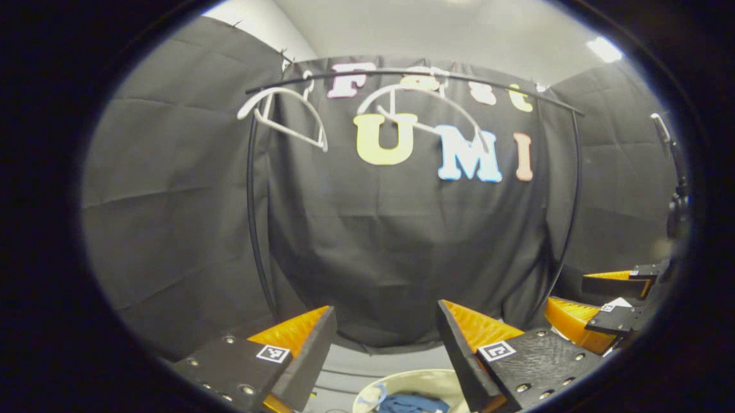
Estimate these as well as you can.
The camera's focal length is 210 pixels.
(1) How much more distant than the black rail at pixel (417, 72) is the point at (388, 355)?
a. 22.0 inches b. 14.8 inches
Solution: a.
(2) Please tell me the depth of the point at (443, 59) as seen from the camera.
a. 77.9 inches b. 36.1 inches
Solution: b.
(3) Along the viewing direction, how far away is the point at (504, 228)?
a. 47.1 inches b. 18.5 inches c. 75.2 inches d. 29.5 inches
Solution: d.
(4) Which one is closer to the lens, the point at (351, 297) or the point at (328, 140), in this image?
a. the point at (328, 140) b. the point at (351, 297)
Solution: b.
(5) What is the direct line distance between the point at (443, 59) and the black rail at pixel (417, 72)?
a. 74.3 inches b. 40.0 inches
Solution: b.
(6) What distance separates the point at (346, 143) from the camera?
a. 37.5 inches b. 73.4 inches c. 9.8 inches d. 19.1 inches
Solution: a.
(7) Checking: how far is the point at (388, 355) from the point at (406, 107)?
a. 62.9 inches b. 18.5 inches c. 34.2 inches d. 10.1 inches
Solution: a.
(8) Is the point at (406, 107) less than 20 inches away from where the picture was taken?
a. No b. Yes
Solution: a.
